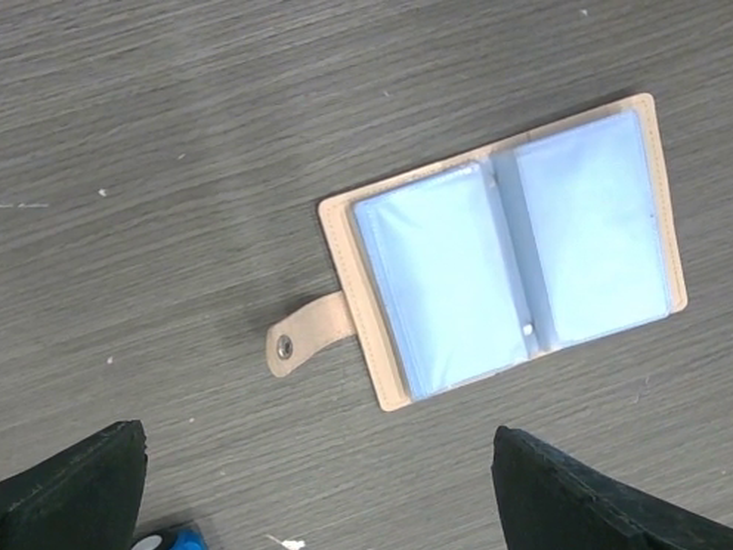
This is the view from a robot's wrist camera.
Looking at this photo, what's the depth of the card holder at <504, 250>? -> 29.1cm.
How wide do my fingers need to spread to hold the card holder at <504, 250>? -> 10.0cm.
